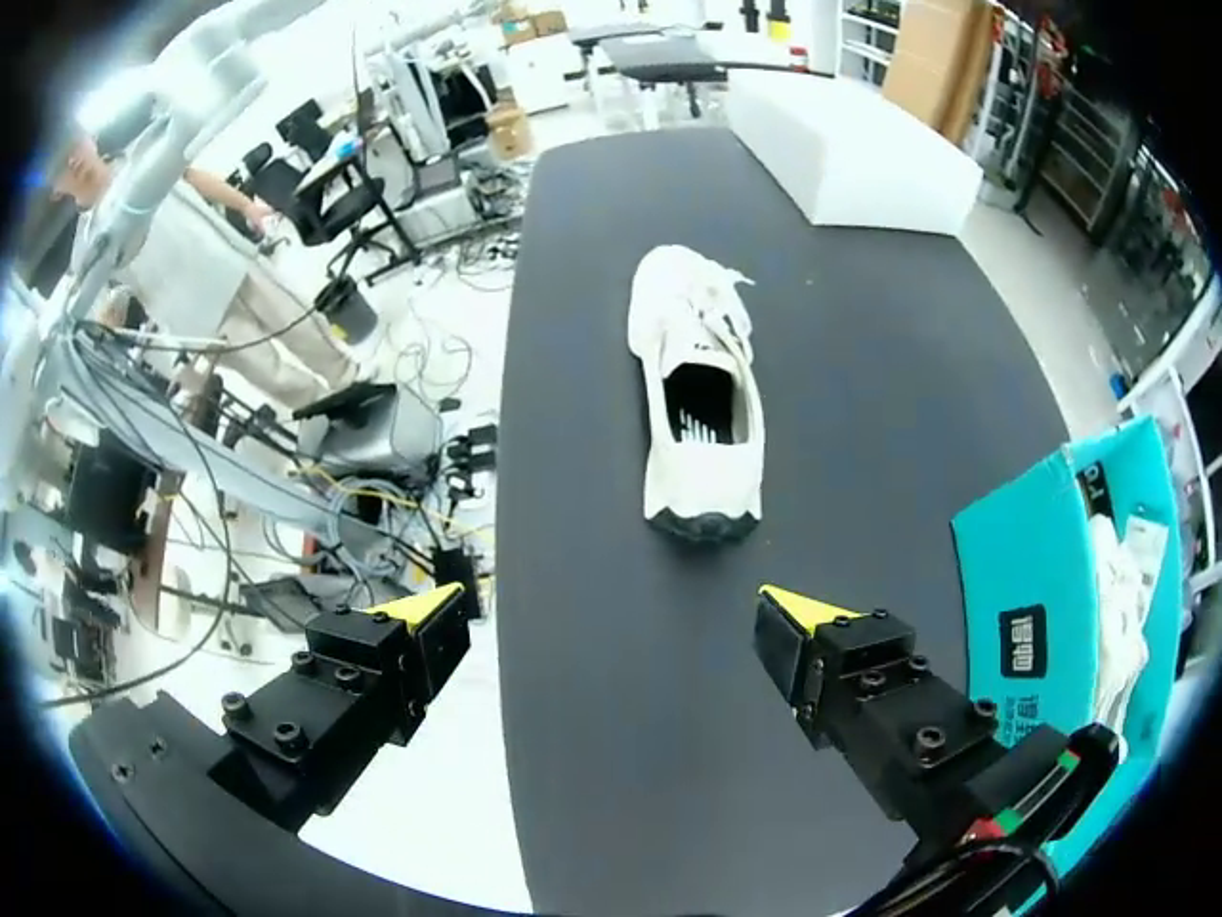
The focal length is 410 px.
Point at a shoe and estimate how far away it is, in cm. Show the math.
Location: (690, 323)
Edges: (647, 398), (757, 388)
Apparent span = √((757 - 647)² + (398 - 388)²) = 110 px
Actual span ≈ 7.8 cm
Depth = focal length × actual span / apparent span = 410 × 7.8 / 110 = 29.1 cm
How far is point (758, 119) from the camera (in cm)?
45.6
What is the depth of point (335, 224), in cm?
146.9
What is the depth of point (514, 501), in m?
0.35
